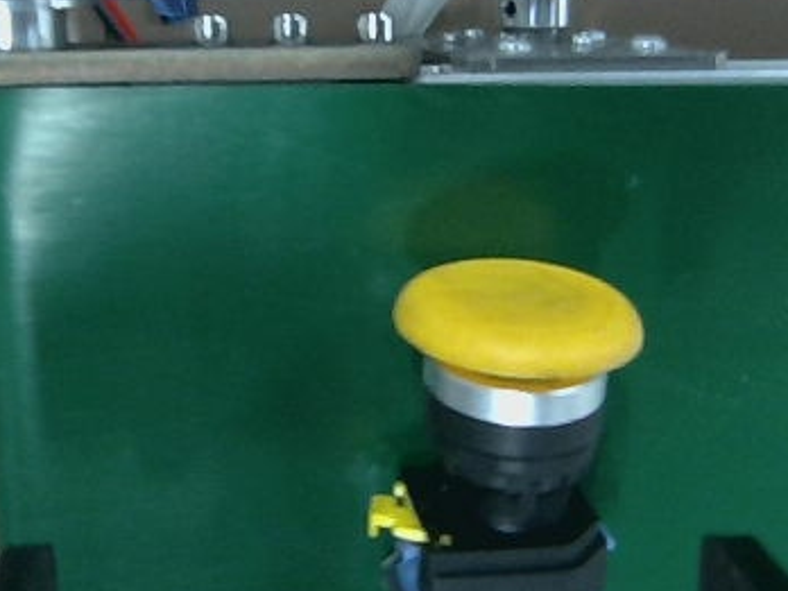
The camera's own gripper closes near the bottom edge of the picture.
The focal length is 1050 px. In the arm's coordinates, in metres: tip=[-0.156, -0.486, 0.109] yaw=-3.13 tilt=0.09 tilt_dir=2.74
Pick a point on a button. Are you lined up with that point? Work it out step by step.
Button: pixel (512, 501)
Where the gripper would land: (340, 474)
Gap right in the image ≈ 0.026 m
Gap up in the image ≈ 0.003 m
Image right, in the arm's axes = (cos(yaw), sin(yaw)) = (cos(-3.13), sin(-3.13)) = (-1.000, -0.012)
Image up, in the arm's axes = (-sin(yaw), cos(yaw)) = (0.012, -1.000)
Move = gap right × image right + gap up × image up = 0.026 × (-1.000, -0.012) + 0.003 × (0.012, -1.000) = (-0.026, -0.003) m
Goal = tip + move = (-0.156, -0.486) + (-0.026, -0.003) = (-0.182, -0.489) m
Length of the move = √((-0.026)² + (-0.003)²) = 0.026 m
Lined up (within 0.02 m)? 0.026 ≥ 0.02, so no
